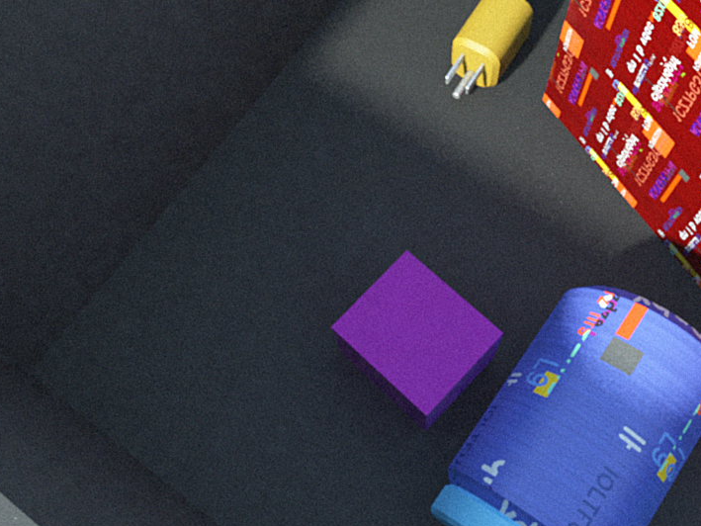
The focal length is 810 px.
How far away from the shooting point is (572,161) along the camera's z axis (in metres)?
0.448

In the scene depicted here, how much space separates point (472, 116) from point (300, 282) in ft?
0.453

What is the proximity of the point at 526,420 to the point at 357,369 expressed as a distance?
0.366 feet

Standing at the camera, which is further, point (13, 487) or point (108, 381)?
point (108, 381)

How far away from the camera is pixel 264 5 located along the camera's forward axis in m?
0.425

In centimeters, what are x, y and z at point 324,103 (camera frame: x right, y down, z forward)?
(-1.5, -9.4, 47.3)

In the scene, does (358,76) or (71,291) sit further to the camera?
(358,76)

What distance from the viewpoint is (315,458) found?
40.5 cm

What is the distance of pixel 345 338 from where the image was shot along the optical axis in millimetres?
371

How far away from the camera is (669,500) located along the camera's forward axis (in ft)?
1.263

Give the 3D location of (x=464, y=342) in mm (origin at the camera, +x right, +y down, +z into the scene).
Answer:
(52, 36, 366)

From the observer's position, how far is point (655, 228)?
0.427m

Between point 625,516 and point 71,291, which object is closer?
point 625,516

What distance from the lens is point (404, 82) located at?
47.3 centimetres

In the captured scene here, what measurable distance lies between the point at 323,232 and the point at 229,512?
0.155 meters

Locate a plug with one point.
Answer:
(489, 40)

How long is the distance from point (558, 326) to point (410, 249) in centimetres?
10.8

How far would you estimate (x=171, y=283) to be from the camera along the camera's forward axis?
1.451ft

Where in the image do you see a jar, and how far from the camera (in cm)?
(584,433), 32.0 cm

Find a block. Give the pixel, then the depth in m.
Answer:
(416, 339), 0.368 m
